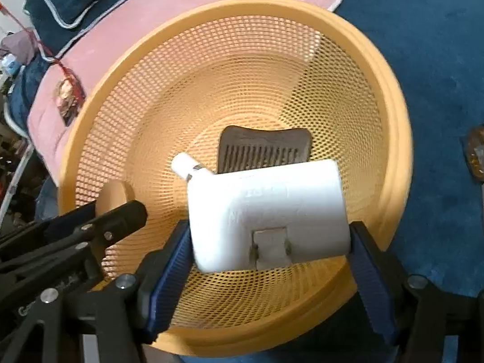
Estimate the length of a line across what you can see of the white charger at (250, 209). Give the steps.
Physical size ≈ 6.3 cm
Opposite edges: (188, 213), (345, 205)
Apparent size = √((345 − 188)² + (213 − 205)²) = 157 px
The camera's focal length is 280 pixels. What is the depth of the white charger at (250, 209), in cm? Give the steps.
Distance from the camera = focal length × physical size / apparent size = 280 × 6.3 / 157 = 11.2 cm
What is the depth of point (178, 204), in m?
0.274
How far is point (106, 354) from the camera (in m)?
0.043
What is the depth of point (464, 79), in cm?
22.9
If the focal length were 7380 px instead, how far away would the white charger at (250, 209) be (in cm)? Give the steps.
Distance from the camera = focal length × physical size / apparent size = 7380 × 6.3 / 157 = 296.1 cm
